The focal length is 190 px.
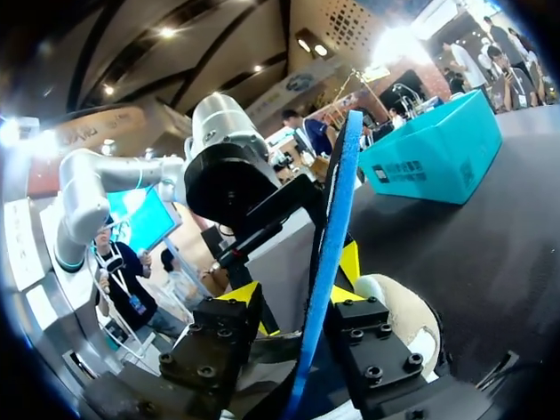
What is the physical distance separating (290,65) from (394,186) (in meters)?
7.19

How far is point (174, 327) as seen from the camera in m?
0.96

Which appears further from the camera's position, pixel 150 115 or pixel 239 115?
pixel 150 115

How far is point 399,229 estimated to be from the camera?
301 millimetres

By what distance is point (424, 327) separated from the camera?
60 millimetres

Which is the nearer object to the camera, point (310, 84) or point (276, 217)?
point (276, 217)

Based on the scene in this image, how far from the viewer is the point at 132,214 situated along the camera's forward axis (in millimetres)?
1176

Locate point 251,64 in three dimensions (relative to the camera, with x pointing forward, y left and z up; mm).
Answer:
(4784, 1039, 4819)

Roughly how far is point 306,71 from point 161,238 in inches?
264.84

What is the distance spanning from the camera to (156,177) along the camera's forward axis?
505 millimetres

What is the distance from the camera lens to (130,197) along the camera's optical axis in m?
1.17

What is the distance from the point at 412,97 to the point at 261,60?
16.807 ft

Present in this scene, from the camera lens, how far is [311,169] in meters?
1.46

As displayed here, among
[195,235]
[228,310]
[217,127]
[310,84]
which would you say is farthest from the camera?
[310,84]

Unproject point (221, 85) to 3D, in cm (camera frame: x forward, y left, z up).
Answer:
(504.8, 200.5, 413.9)

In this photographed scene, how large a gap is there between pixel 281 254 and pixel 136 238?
130.1cm

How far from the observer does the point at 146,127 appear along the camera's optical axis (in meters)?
3.77

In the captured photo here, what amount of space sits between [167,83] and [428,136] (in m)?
6.37

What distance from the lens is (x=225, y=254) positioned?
0.626ft

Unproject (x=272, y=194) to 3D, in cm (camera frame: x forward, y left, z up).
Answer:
(17.6, 0.7, 1.5)

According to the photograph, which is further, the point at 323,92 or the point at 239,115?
the point at 323,92

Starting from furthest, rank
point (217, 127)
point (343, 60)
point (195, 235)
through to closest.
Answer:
point (343, 60) → point (195, 235) → point (217, 127)

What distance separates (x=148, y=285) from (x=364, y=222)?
5.361ft
